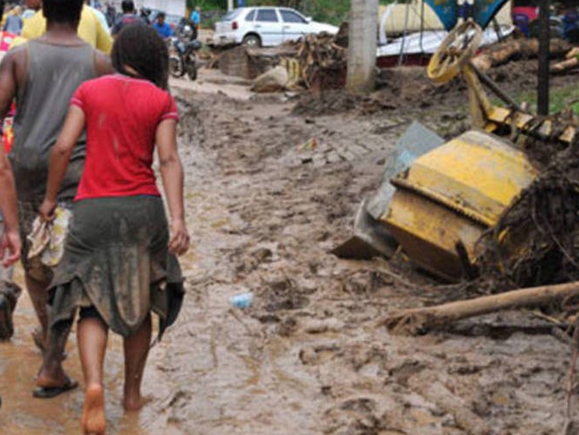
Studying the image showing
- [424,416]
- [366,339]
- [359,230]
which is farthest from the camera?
[359,230]

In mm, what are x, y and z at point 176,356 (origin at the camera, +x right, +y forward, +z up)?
(-595, 5672, -728)

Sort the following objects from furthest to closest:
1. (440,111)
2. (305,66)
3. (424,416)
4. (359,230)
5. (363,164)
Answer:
(305,66)
(440,111)
(363,164)
(359,230)
(424,416)

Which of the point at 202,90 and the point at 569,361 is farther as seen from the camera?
the point at 202,90

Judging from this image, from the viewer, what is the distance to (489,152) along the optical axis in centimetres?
629

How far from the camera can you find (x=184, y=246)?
14.5ft

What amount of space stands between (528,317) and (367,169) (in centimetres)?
464

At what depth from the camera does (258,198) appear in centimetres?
992

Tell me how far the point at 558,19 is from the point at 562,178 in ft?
84.1

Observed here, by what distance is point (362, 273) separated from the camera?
22.1ft

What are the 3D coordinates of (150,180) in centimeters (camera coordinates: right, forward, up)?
(-57, 444, 15)

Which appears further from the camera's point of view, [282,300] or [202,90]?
[202,90]

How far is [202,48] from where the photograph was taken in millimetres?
37487

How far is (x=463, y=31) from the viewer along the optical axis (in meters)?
7.43

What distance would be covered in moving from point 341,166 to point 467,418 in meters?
6.42

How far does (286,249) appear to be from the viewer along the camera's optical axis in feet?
25.5

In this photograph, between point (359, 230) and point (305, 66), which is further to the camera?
point (305, 66)

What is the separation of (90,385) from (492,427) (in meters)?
1.61

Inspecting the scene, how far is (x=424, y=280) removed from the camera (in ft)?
21.6

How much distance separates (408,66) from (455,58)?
54.4ft

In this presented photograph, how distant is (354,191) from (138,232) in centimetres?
502

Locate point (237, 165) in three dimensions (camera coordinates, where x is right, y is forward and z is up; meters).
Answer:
(-0.59, 12.36, 0.59)

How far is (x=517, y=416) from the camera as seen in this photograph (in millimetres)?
4472
